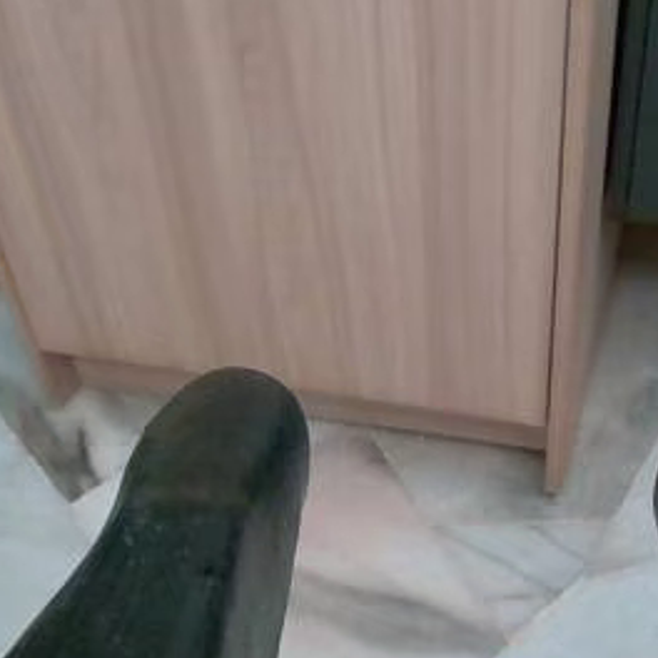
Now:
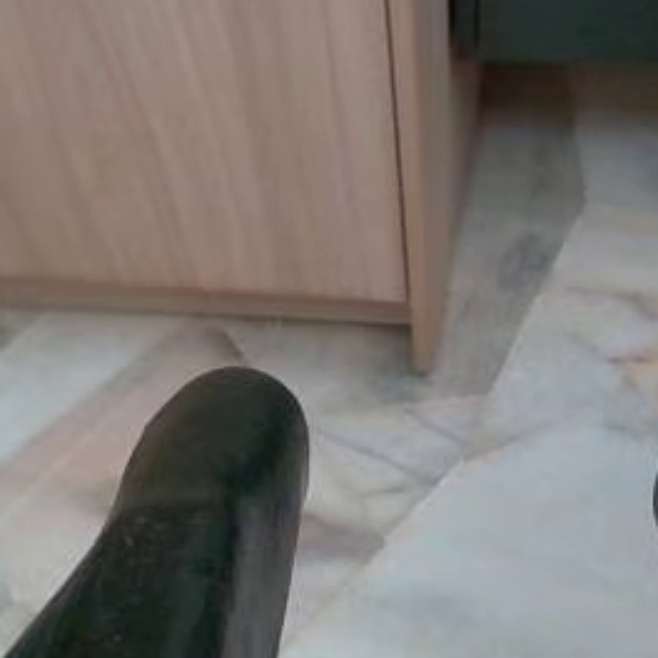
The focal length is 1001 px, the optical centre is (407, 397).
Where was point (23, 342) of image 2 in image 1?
hidden
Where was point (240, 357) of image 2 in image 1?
[385, 463]
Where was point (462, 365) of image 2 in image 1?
[588, 490]
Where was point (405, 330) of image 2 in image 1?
[539, 454]
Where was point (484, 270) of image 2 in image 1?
[614, 408]
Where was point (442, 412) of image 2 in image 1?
[567, 531]
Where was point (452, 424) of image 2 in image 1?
[576, 543]
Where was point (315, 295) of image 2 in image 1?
[463, 413]
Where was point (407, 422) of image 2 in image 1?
[535, 537]
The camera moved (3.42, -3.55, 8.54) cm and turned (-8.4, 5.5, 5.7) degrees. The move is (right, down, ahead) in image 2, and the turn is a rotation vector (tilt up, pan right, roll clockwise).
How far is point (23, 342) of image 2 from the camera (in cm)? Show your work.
Same point in image 1: hidden, so can't triangulate
Depth by eye ≈ 92.7 cm
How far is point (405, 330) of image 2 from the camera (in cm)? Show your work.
Same point in image 1: (539, 454)
Lens distortion: small
With the camera's turn undone = (539, 454) rotated by (8.4, -5.5, -5.7) degrees = (440, 299)
Shift in x = 440 - 405 = 35 px
Pixels from centre = 440 - 407 = 33 px
Depth = (focal length · move right - pixels from centre · move ahead) / shift = (1001 · 3.42 - 33 · 8.54) / 35 = (3423.42 - 281.82) / 35 = 3141.6 / 35 = 89.8 cm
